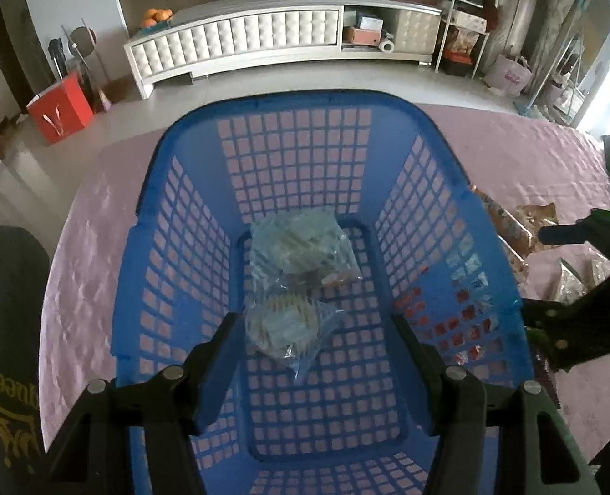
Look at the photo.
Question: depth from camera for point [472, 309]
Round it.
Answer: ~12 centimetres

Question: Depth of point [446, 314] from the viewer? Round it.
Answer: ~15 centimetres

Question: Please report the distance between the lens and point [395, 114]. Round it.
Answer: ~17 centimetres

Question: Which of the two, point [150, 269] or point [228, 49], is further from the camera?
Answer: Point [228, 49]

Question: Identify the one closer to the camera: point [269, 441] or point [481, 248].
Answer: Point [481, 248]

Question: distance point [472, 309] and point [150, 269]
Round it.
Answer: ~16 centimetres

